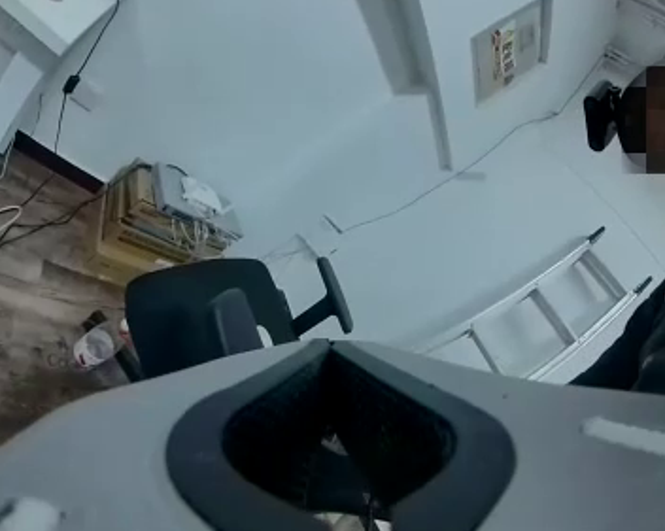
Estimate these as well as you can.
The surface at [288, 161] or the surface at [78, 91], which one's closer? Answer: The surface at [78, 91].
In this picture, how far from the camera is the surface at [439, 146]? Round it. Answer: 5 feet.
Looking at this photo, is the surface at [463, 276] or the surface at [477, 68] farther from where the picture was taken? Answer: The surface at [463, 276].
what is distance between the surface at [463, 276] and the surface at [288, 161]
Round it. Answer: 4 feet.
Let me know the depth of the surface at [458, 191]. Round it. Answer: 5 feet.
